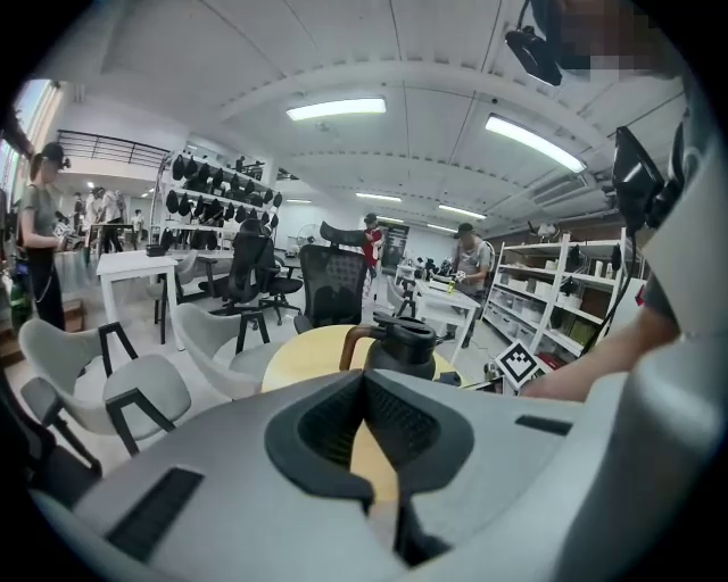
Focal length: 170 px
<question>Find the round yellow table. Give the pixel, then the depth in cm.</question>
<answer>x=299, y=357, 46cm</answer>
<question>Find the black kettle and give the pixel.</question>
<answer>x=398, y=348</answer>
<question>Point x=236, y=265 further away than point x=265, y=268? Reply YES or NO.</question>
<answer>NO</answer>
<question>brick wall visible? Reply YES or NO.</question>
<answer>NO</answer>
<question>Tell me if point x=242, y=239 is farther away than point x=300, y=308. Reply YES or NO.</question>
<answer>NO</answer>
